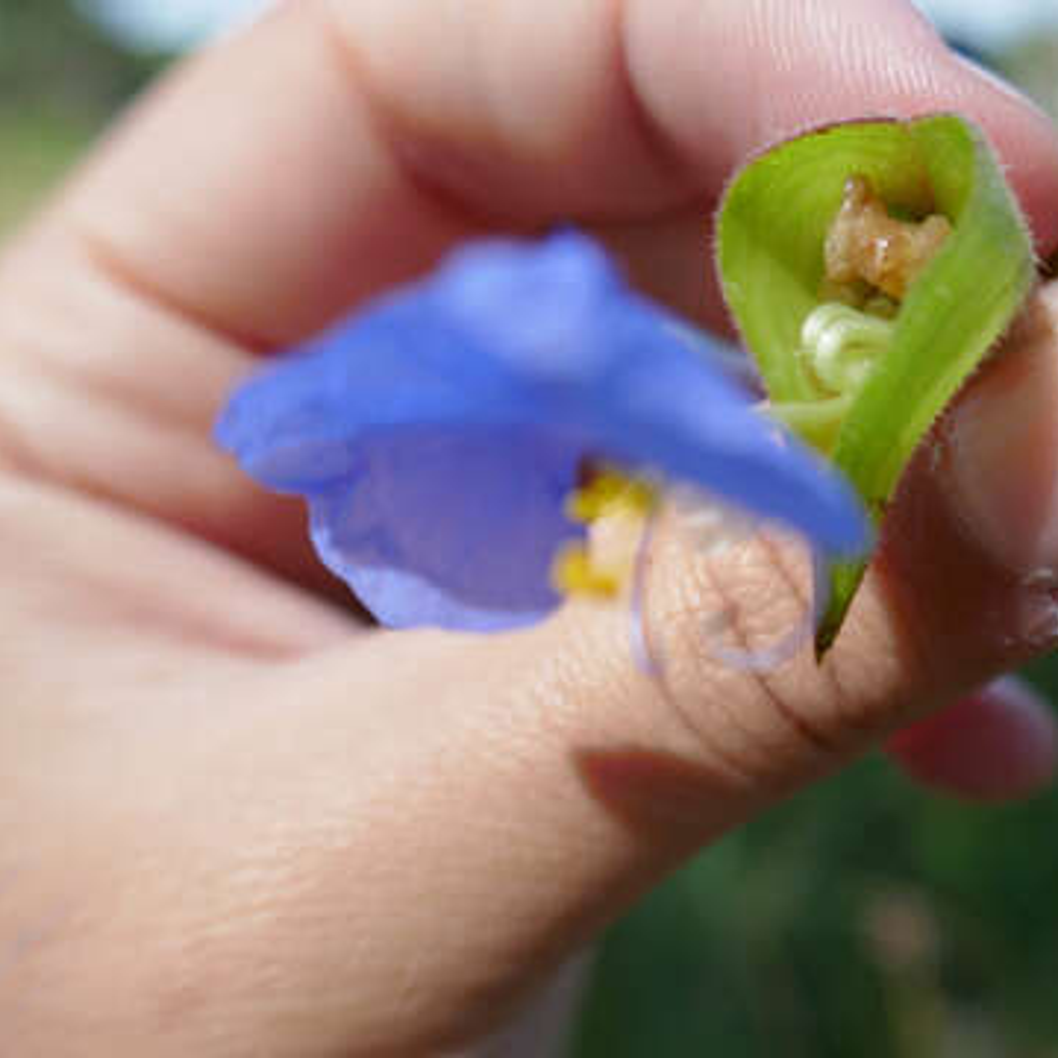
the green leaf seen at (930,310) tip-to-tip length ... 2.4 cm
the green leaf seen at (930,310) real width ... 1.4 cm
